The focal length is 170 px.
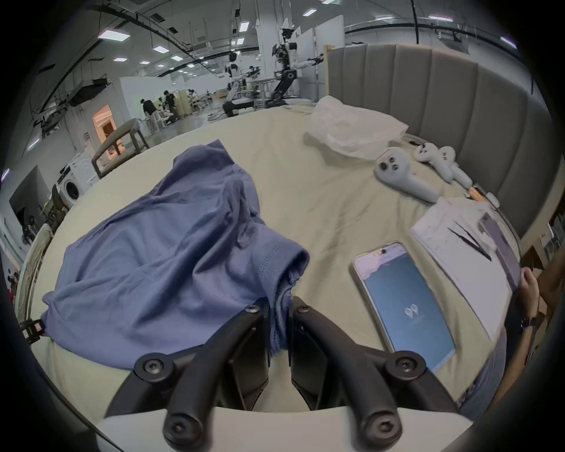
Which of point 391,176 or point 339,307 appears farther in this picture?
point 391,176

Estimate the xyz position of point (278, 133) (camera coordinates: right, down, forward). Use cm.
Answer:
(-1.3, -26.7, 43.4)

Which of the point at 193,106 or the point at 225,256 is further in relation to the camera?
the point at 193,106

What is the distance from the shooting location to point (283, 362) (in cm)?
10.9

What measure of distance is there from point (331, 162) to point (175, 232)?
0.959 feet

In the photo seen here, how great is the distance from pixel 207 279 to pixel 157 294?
0.195 ft

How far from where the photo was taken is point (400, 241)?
17.3 cm

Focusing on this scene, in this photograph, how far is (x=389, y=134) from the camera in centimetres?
30.4

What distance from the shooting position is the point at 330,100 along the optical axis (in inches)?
13.85

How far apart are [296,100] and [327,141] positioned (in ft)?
7.786

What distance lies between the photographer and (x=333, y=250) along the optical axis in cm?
17.7

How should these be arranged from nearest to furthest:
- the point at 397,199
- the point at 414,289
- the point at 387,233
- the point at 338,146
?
1. the point at 414,289
2. the point at 387,233
3. the point at 397,199
4. the point at 338,146

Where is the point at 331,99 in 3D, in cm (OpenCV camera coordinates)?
(12.9, -33.9, 35.2)

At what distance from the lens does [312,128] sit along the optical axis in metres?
0.353

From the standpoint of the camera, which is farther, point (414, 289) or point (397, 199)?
point (397, 199)

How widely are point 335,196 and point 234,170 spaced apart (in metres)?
0.191

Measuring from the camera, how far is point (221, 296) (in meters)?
0.138

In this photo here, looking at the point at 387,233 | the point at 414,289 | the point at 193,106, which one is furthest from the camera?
the point at 193,106

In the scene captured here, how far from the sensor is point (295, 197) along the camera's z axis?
23.9cm

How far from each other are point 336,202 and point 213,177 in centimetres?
22.5

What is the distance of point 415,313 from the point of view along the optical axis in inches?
4.48

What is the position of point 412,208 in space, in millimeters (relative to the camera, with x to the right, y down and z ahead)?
(198, -27, 205)

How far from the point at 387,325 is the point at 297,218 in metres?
0.157
